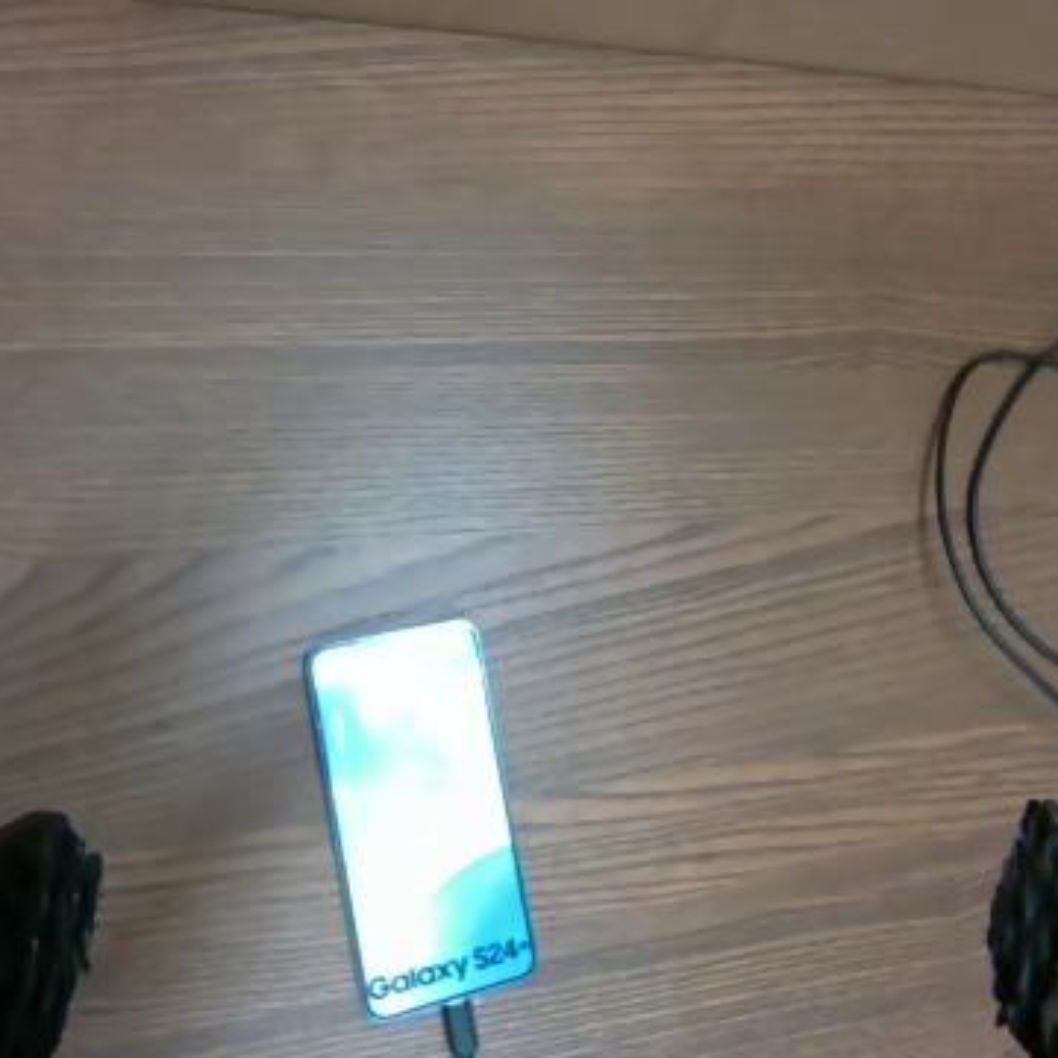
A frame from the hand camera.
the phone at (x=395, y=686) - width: 7 centimetres.
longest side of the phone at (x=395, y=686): 16 centimetres.
